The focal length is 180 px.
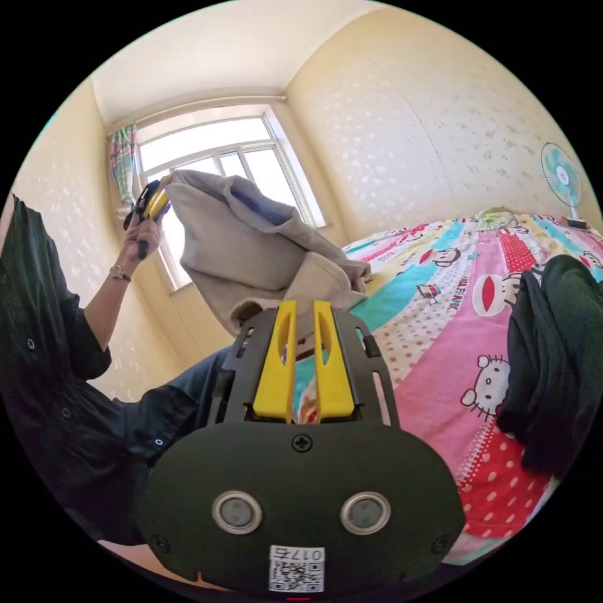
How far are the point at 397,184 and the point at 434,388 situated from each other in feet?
6.18

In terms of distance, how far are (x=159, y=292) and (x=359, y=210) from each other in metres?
2.43

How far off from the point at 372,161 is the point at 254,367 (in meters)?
2.12

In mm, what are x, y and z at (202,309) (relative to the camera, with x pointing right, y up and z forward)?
(-1050, -3, 1670)

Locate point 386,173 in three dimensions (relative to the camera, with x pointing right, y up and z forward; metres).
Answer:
(0.825, 1.336, 1.311)

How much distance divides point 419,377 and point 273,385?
190mm

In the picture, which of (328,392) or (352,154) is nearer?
(328,392)

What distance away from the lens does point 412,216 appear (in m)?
1.37

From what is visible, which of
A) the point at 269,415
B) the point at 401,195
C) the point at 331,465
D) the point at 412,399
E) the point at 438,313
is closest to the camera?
the point at 331,465

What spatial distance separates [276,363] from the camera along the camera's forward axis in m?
0.08

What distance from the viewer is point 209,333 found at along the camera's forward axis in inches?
67.91

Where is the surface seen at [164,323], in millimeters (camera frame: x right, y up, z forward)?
(-1446, -148, 1510)

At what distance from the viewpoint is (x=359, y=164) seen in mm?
1480

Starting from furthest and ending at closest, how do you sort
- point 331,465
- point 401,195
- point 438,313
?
point 401,195, point 438,313, point 331,465

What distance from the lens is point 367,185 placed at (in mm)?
1589

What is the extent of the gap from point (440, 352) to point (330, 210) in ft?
7.87

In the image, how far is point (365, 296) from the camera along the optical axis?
1.474 ft

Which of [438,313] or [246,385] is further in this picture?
[438,313]

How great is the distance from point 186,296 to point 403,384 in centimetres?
195.0

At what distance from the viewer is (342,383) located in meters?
0.07

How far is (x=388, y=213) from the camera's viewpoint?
5.196 ft

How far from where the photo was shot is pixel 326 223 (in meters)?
2.14

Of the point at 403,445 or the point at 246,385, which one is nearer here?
the point at 403,445
